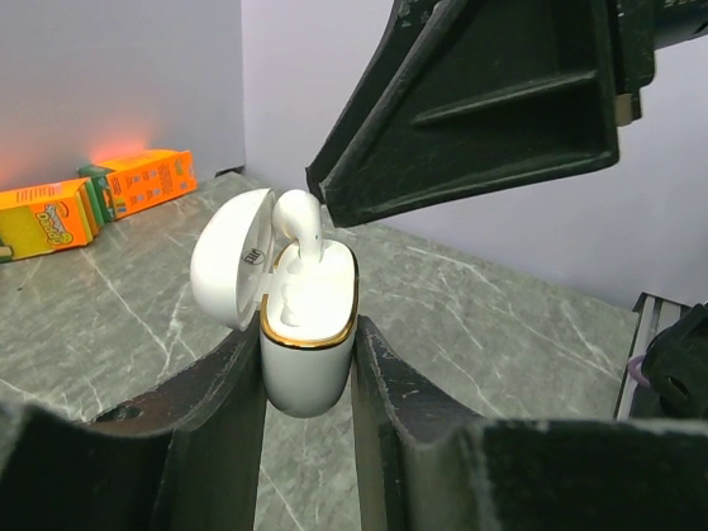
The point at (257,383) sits five inches from the camera.
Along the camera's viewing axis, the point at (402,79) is five inches out.
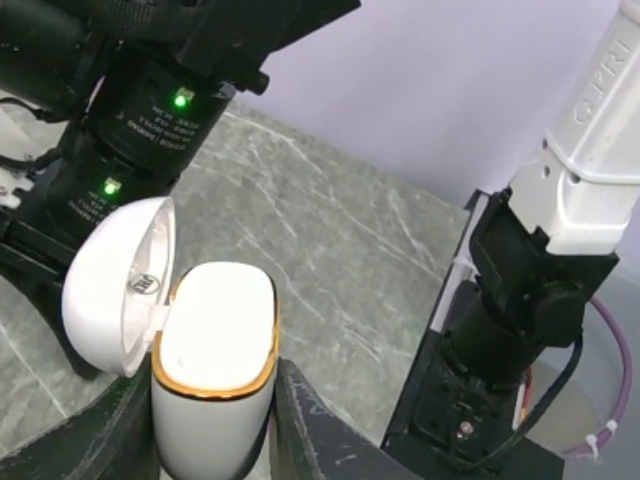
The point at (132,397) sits four inches from the camera.
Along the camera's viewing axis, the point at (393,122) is thirty inches out.
